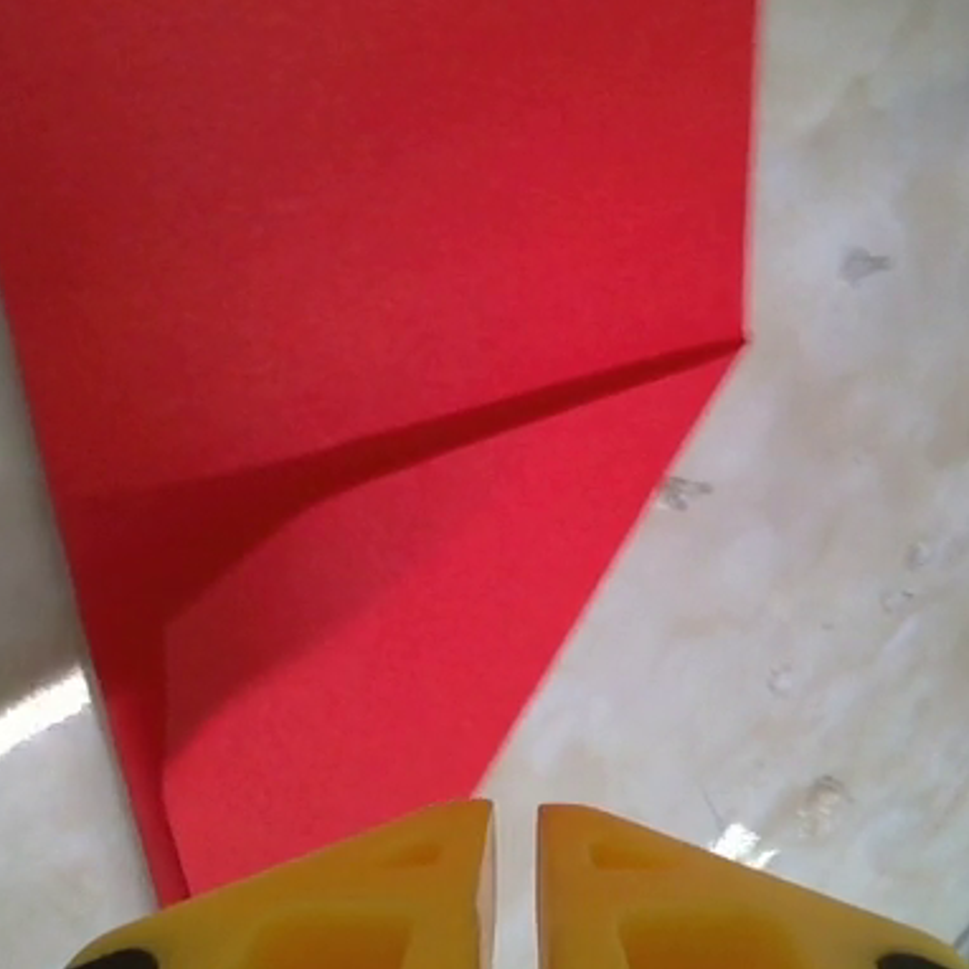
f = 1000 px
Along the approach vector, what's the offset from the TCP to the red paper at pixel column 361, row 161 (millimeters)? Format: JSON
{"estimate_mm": 45}

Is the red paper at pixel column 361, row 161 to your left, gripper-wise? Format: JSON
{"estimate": true}

